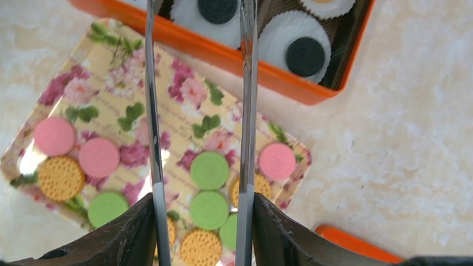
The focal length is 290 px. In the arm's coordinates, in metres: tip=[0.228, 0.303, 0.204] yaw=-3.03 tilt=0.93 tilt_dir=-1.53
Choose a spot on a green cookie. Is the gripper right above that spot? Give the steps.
Green cookie: pixel (208, 203)
Going straight down, the gripper lands at: (194, 186)
Error right in the image ≈ 0.016 m
Error up in the image ≈ -0.019 m
Image right, in the arm's axes = (cos(yaw), sin(yaw)) = (cos(-3.03), sin(-3.03)) = (-0.994, -0.111)
Image up, in the arm's axes = (-sin(yaw), cos(yaw)) = (0.111, -0.994)
Move = error right * image right + error up * image up = 0.016 * (-0.994, -0.111) + (-0.019) * (0.111, -0.994) = (-0.018, 0.017) m
Target = tip + move = (0.228, 0.303) + (-0.018, 0.017) = (0.210, 0.320) m
Length of the move = sqrt((-0.018)^2 + 0.017^2) = 0.025 m
Lined up (within 0.02 m)? 0.025 >= 0.02, so no
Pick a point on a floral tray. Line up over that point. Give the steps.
Floral tray: pixel (93, 94)
Going straight down, the gripper lands at: (194, 186)
Error right in the image ≈ -0.115 m
Error up in the image ≈ 0.103 m
Image right, in the arm's axes = (cos(yaw), sin(yaw)) = (cos(-3.03), sin(-3.03)) = (-0.994, -0.111)
Image up, in the arm's axes = (-sin(yaw), cos(yaw)) = (0.111, -0.994)
Move = error right * image right + error up * image up = -0.115 * (-0.994, -0.111) + 0.103 * (0.111, -0.994) = (0.126, -0.090) m
Target = tip + move = (0.228, 0.303) + (0.126, -0.090) = (0.354, 0.213) m
Length of the move = sqrt(0.126^2 + (-0.090)^2) = 0.155 m
Already lined up (within 0.02 m)? 0.155 >= 0.02, so no
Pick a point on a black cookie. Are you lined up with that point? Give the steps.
Black cookie: pixel (305, 51)
Going straight down, the gripper lands at: (194, 186)
Error right in the image ≈ 0.130 m
Error up in the image ≈ 0.160 m
Image right, in the arm's axes = (cos(yaw), sin(yaw)) = (cos(-3.03), sin(-3.03)) = (-0.994, -0.111)
Image up, in the arm's axes = (-sin(yaw), cos(yaw)) = (0.111, -0.994)
Move = error right * image right + error up * image up = 0.130 * (-0.994, -0.111) + 0.160 * (0.111, -0.994) = (-0.111, -0.173) m
Target = tip + move = (0.228, 0.303) + (-0.111, -0.173) = (0.117, 0.130) m
Length of the move = sqrt((-0.111)^2 + (-0.173)^2) = 0.206 m
Lined up (within 0.02 m)? 0.206 >= 0.02, so no
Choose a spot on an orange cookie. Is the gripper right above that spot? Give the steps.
Orange cookie: pixel (60, 173)
Going straight down, the gripper lands at: (194, 186)
Error right in the image ≈ -0.146 m
Error up in the image ≈ 0.014 m
Image right, in the arm's axes = (cos(yaw), sin(yaw)) = (cos(-3.03), sin(-3.03)) = (-0.994, -0.111)
Image up, in the arm's axes = (-sin(yaw), cos(yaw)) = (0.111, -0.994)
Move = error right * image right + error up * image up = -0.146 * (-0.994, -0.111) + 0.014 * (0.111, -0.994) = (0.147, 0.002) m
Target = tip + move = (0.228, 0.303) + (0.147, 0.002) = (0.375, 0.305) m
Length of the move = sqrt(0.147^2 + 0.002^2) = 0.147 m
Lined up (within 0.02 m)? 0.147 >= 0.02, so no
